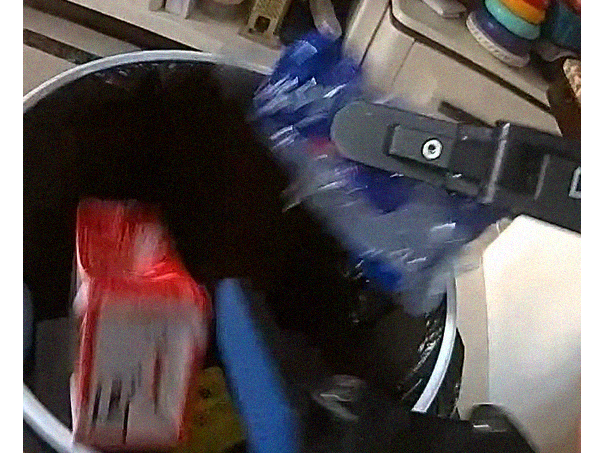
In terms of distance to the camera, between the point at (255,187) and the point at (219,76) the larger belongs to the point at (255,187).
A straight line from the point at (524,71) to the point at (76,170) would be 920 mm long.
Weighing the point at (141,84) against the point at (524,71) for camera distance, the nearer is the point at (141,84).
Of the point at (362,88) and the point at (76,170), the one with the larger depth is the point at (76,170).
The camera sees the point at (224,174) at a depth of 288 mm.
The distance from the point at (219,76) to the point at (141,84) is 40 mm.
